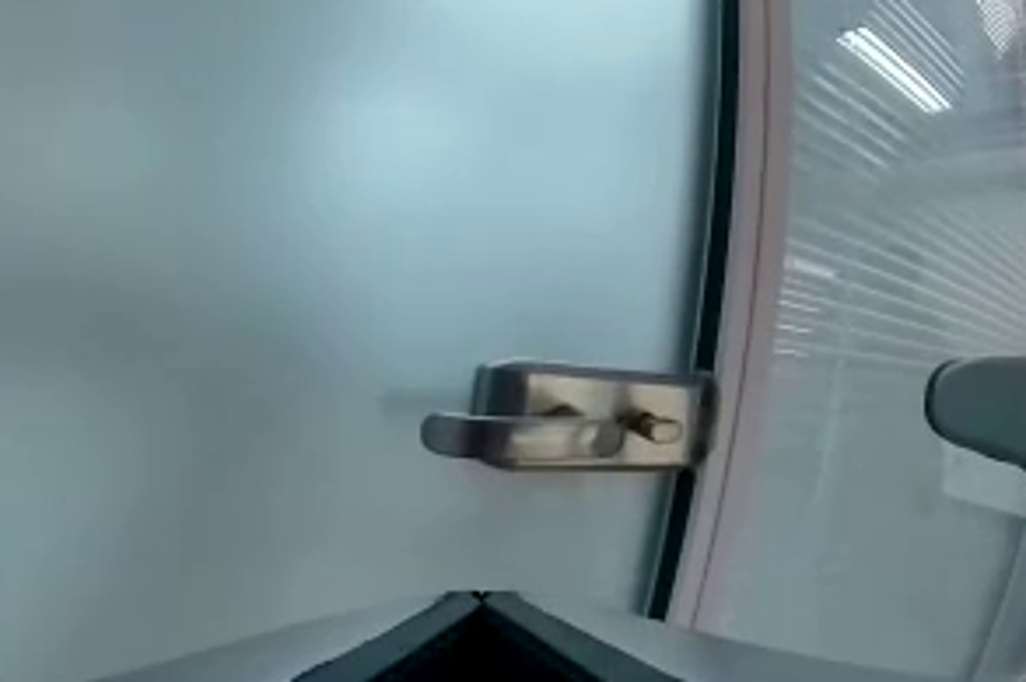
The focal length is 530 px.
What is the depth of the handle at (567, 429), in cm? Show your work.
Real size ≈ 6.6 cm
Edges: (567, 368), (567, 470)
Apparent size = 470 - 368 = 102 px
Depth = focal length · real size / apparent size = 530 · 6.6 / 102 = 34.3 cm
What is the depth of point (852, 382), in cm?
47.1
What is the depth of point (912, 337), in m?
0.518
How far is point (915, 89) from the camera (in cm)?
48.9
